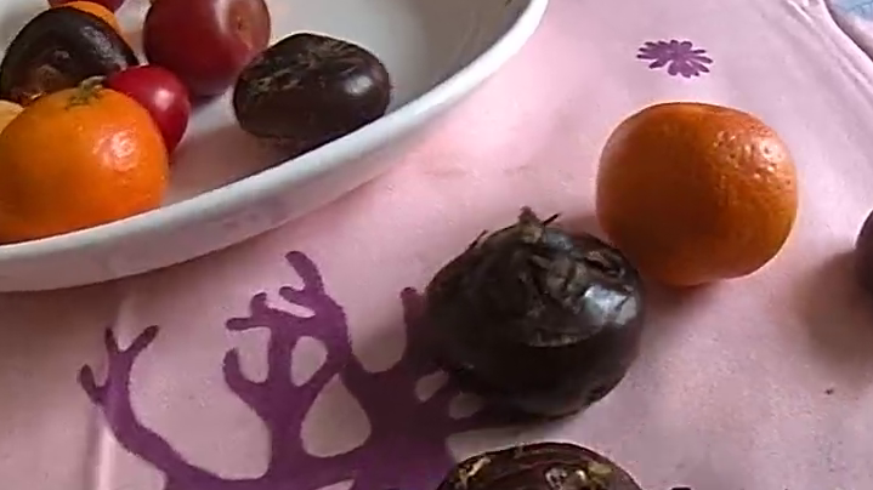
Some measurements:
<question>If you cut the picture in two and binned the half with the orange at 696,183, which half, left or right, did you bin?</question>
<answer>Right.</answer>
<question>Swinging the camera right or left: which one points it more at the orange at 696,183?</question>
<answer>Right.</answer>
<question>Seen through the front of a slide of this image, which side holds the dark wrinkled passion fruit at 68,46, left or right?</question>
<answer>Left.</answer>
